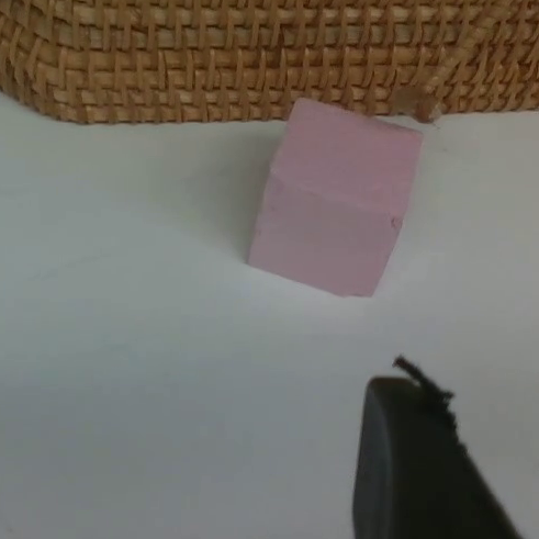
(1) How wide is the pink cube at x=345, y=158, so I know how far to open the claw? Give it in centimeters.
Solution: 3.4 centimetres.
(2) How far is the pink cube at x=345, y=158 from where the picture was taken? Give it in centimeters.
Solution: 25.1 centimetres.
